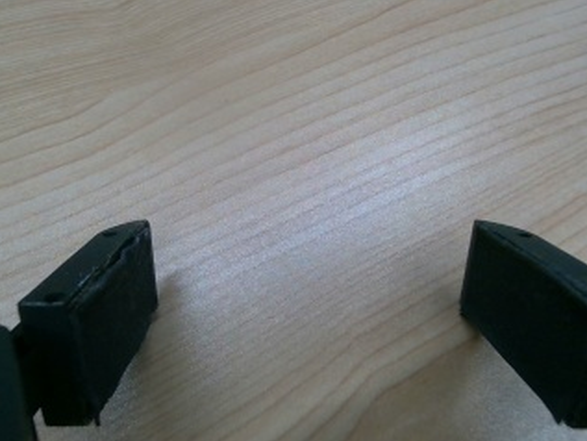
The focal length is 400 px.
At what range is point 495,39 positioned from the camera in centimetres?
15.7

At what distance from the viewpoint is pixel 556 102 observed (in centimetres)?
14.3

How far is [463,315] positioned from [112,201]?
0.102 meters

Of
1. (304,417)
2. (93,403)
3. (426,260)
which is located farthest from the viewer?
(426,260)

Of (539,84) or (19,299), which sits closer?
(19,299)

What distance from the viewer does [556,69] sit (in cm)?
15.0

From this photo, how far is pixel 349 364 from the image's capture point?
99 mm

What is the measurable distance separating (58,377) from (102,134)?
8.8 cm

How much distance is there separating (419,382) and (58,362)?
0.078 meters

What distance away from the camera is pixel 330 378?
0.097 meters

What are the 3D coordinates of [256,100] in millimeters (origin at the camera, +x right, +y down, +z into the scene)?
(-13, -41, 137)

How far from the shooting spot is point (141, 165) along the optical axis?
0.402ft

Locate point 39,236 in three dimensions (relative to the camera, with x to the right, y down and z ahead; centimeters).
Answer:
(-7.2, 0.4, 11.0)

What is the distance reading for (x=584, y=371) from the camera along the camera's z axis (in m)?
0.064

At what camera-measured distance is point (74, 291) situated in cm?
6.2

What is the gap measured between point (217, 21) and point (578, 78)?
13.4 centimetres

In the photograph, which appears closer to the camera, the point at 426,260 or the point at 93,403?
the point at 93,403

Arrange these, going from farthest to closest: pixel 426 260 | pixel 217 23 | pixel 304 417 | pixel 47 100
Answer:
pixel 217 23, pixel 47 100, pixel 426 260, pixel 304 417

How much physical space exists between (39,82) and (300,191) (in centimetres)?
10.2

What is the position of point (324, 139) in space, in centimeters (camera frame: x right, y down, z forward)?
(1.0, -2.6, 13.0)

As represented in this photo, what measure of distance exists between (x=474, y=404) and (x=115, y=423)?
3.28 inches

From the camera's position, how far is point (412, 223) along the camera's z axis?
0.386 ft

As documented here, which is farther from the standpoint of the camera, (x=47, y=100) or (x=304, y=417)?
(x=47, y=100)
